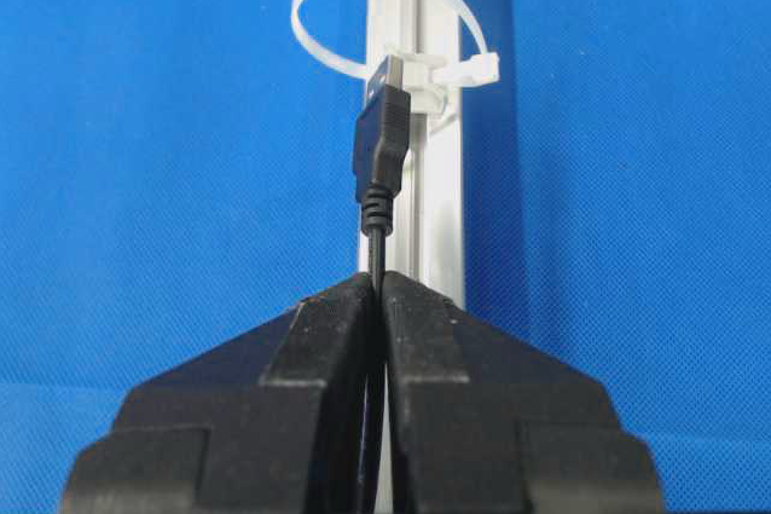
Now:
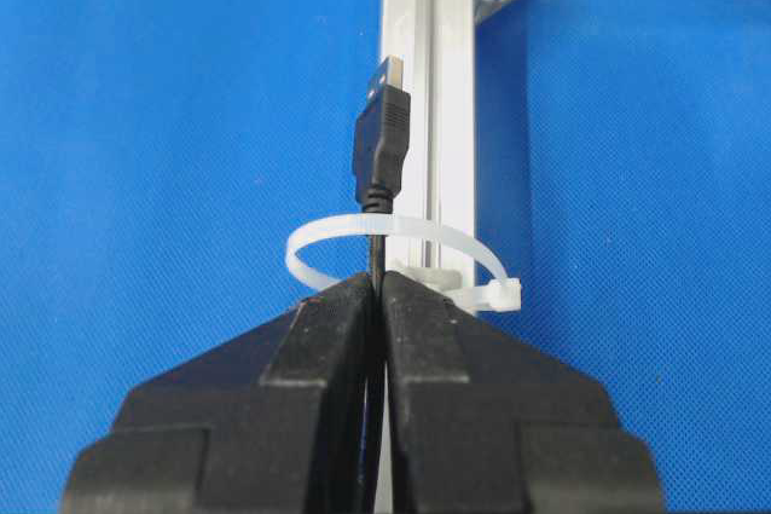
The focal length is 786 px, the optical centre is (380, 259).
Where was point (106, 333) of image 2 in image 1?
[135, 135]
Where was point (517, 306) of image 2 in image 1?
[495, 76]
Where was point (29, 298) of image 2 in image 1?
[66, 108]
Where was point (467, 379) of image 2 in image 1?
on the gripper
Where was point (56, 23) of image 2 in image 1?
out of view
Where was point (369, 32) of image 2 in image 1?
out of view
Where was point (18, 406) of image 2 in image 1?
[60, 195]
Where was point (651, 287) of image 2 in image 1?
[619, 90]
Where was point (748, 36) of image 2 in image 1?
out of view
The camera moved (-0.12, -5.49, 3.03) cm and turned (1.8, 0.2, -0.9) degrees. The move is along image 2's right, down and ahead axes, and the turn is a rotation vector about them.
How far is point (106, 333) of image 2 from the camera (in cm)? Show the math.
Same point in image 1: (135, 135)
Lens distortion: small
With the camera's turn undone = (135, 135) rotated by (-1.8, -0.2, 0.9) degrees = (135, 156)
Shift in y = 156 - 333 = -177 px
Pixels from centre = 156 - 259 = -103 px
Depth = (focal length × move down - pixels from centre × move ahead) / shift = (786 × (-5.49) - (-103) × 3.03) / (-177) = (-4315.14 - (-312.09)) / (-177) = -4003.05 / (-177) = 22.6 cm
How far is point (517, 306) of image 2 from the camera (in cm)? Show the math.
Same point in image 1: (495, 76)
Lens distortion: small
With the camera's turn undone = (495, 76) rotated by (-1.8, -0.2, 0.9) degrees = (494, 104)
Shift in y = 104 - 306 = -202 px
Pixels from centre = 104 - 259 = -155 px
Depth = (focal length × move down - pixels from centre × move ahead) / shift = (786 × (-5.49) - (-155) × 3.03) / (-202) = (-4315.14 - (-469.65)) / (-202) = -3845.49 / (-202) = 19.0 cm
